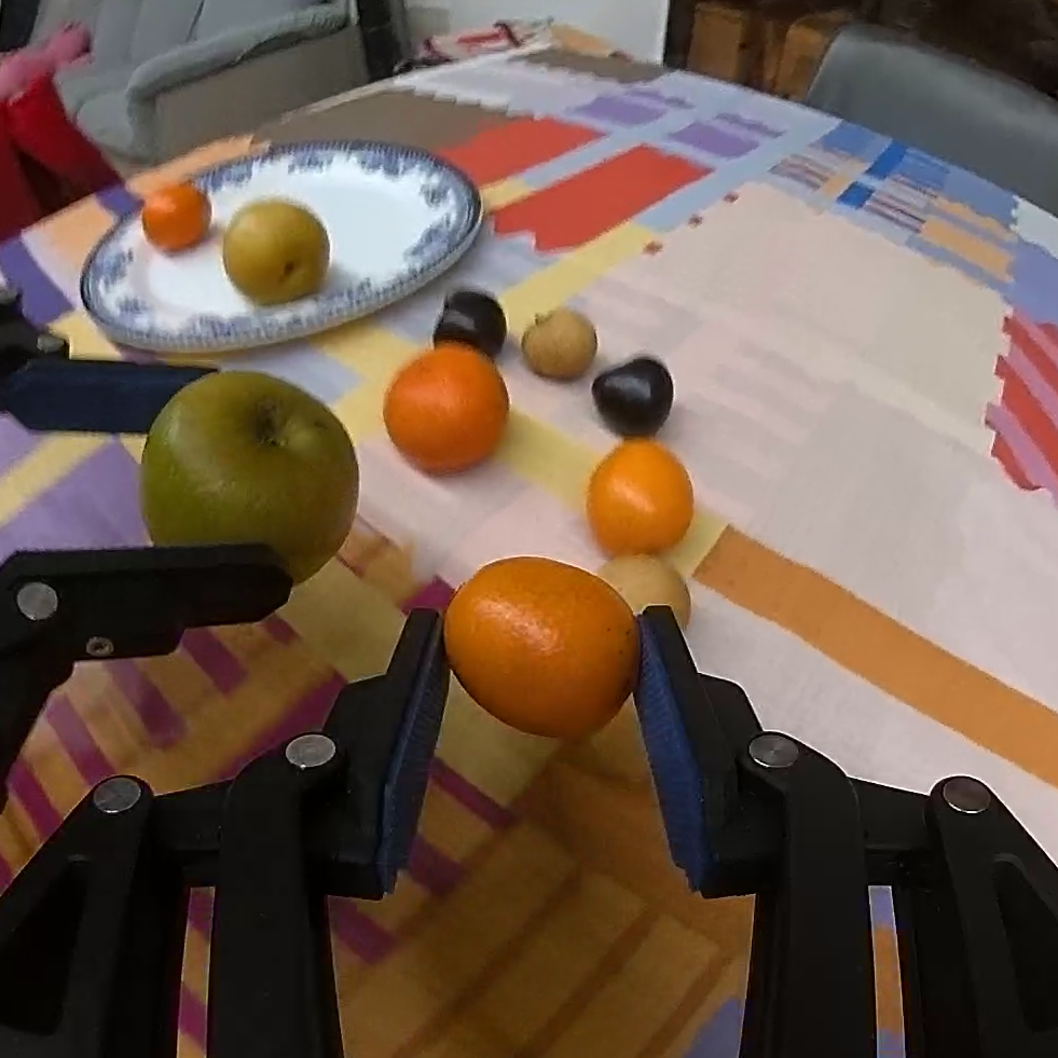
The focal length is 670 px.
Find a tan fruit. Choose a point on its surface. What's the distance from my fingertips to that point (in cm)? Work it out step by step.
Where the fingertips would meet: at (545, 631), depth ≈ 12.9 cm
Tan fruit: at (560, 344), depth ≈ 23.9 cm
Ahead = object depth - fingertip depth = 23.9 - 12.9 = 11.0 cm
Right of the fingertips ≈ 0.6 cm
Down from the fingertips ≈ -7.4 cm
Straight-line distance = √(ahead² + right² + down²) = √(11.0² + 0.6² + (-7.4)²) = 13.3 cm
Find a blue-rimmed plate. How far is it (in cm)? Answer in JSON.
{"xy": [423, 245], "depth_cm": 30.5}
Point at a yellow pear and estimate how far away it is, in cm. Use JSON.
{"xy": [274, 250], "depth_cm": 25.0}
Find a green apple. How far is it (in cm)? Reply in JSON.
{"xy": [250, 473], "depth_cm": 11.8}
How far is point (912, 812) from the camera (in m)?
0.063
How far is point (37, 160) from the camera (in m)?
0.460
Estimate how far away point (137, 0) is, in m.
2.262
